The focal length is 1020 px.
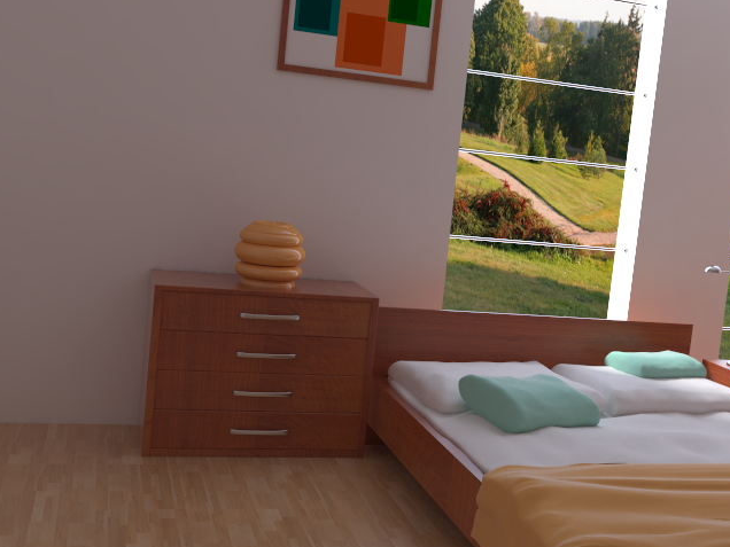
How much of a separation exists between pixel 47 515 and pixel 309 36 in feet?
6.66

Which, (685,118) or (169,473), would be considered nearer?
(169,473)

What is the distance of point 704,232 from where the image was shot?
4.59 meters

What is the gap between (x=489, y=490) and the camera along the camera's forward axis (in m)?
2.75

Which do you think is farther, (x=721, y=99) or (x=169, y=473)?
(x=721, y=99)

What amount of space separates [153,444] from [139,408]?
1.25 ft

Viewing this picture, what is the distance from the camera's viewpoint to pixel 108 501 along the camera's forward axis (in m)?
3.24

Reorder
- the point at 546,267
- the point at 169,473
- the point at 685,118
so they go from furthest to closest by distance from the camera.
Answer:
1. the point at 546,267
2. the point at 685,118
3. the point at 169,473

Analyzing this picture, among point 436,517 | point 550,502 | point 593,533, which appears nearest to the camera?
point 593,533

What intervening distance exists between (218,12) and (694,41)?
6.87ft

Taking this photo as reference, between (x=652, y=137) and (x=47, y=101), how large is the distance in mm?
2521

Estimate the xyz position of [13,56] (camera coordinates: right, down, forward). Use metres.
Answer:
(-1.27, -0.79, 3.80)

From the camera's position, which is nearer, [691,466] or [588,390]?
[691,466]

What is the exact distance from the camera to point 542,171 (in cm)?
656

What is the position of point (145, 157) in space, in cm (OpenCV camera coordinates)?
(-83, -44, 396)

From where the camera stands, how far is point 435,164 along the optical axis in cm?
424

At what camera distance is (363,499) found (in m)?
3.44

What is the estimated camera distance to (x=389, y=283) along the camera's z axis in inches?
168

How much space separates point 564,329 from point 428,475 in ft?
3.93

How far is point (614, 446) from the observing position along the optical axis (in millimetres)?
3177

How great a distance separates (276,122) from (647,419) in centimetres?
183

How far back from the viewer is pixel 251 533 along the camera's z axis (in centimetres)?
307

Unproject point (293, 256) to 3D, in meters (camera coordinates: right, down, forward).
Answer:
(-0.26, -0.06, 3.81)
